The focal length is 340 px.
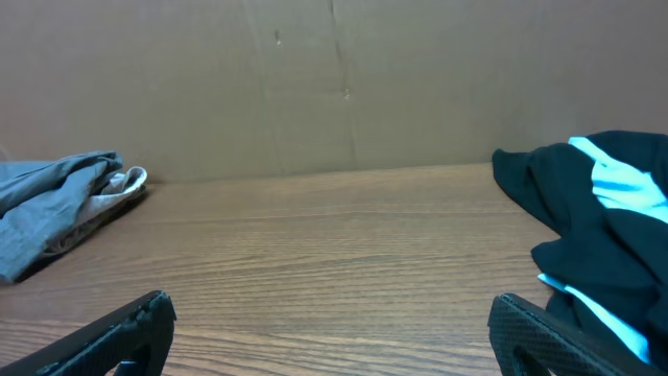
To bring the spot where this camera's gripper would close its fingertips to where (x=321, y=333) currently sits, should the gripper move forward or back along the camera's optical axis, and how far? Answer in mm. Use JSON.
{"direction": "forward", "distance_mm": 221}

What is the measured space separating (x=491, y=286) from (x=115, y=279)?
0.46 metres

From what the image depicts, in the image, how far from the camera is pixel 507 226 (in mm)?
420

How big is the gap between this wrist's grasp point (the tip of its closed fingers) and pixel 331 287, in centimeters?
28.5

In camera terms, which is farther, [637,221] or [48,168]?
[48,168]

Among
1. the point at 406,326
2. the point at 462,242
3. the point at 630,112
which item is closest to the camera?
the point at 406,326

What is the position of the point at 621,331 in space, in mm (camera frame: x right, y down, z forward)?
(224, 112, 259)

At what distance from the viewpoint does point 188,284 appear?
1.350ft

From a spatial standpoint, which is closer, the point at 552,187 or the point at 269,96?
the point at 552,187

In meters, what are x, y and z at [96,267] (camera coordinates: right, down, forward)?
(-0.334, 0.116, 0.478)

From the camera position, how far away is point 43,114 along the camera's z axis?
0.71 metres

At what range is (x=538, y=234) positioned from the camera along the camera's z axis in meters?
0.40

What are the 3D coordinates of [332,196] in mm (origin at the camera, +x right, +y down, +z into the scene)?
(2, 17, 564)

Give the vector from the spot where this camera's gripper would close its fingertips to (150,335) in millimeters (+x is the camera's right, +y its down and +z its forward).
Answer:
(-45, 2, -11)

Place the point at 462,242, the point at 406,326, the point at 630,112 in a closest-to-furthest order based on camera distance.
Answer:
the point at 406,326
the point at 462,242
the point at 630,112

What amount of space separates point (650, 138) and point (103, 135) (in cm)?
93.9

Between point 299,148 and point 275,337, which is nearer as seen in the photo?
point 275,337

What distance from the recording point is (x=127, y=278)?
44.2 centimetres

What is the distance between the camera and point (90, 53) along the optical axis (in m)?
0.63

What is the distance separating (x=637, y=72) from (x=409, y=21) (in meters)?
0.35

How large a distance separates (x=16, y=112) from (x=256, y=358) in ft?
2.64

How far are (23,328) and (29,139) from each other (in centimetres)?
55.5

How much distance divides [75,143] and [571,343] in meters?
0.91

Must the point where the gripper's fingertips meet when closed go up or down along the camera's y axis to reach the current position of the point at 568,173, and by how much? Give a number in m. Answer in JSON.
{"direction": "up", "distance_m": 0.051}

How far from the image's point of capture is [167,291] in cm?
40.5

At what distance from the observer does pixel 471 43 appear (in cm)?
53.0

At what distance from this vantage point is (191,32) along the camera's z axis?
0.59 metres
